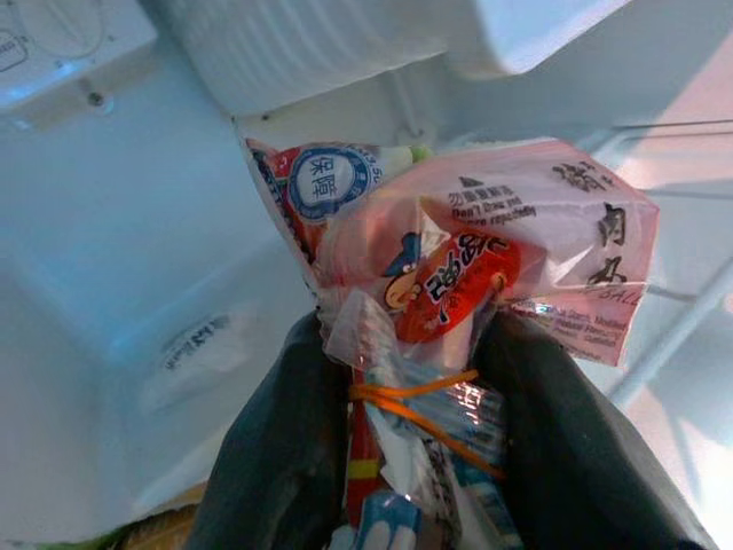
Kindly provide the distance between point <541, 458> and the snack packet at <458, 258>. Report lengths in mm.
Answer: Roughly 31mm in a straight line.
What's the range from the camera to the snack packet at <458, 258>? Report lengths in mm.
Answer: Close to 75mm.
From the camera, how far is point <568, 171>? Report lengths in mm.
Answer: 84mm.
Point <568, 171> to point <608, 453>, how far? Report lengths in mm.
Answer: It comes to 49mm.
